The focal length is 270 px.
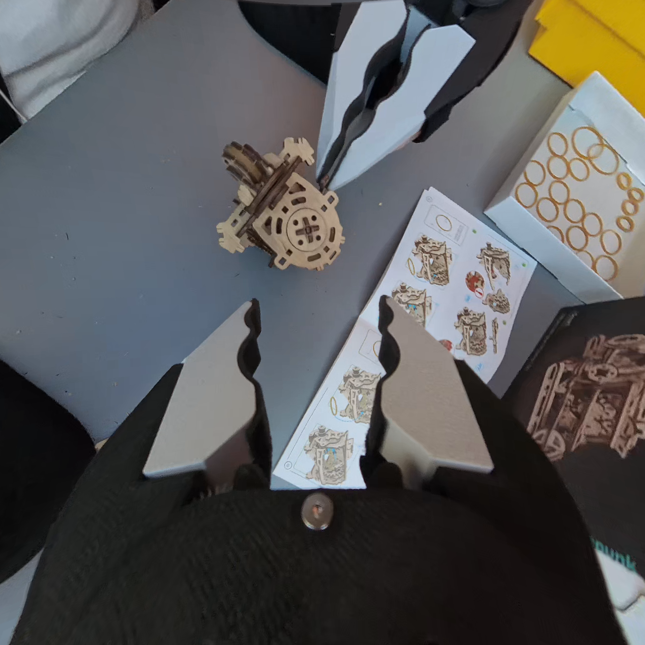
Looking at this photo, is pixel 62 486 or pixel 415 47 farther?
pixel 62 486

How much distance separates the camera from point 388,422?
0.071 meters

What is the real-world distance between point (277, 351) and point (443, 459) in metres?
0.183

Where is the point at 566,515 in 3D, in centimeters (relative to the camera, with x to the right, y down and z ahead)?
(4.8, 3.8, 5.3)

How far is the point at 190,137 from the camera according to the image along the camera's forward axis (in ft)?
0.764

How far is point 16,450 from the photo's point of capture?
17.7 cm

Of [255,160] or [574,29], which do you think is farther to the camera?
[574,29]

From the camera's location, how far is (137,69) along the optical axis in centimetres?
22.9

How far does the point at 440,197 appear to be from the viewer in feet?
0.892

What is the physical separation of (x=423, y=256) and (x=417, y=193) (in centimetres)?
6.8

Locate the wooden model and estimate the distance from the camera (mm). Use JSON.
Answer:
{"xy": [279, 216], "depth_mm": 147}

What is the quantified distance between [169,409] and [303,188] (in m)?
0.130

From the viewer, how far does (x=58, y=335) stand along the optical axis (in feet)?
0.667

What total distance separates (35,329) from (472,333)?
1.175 ft

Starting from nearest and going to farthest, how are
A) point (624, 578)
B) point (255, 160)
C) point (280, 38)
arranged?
point (255, 160)
point (280, 38)
point (624, 578)

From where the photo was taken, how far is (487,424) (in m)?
0.070

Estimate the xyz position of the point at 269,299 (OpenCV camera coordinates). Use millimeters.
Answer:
(-46, -20, 235)

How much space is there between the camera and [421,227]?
25.9cm
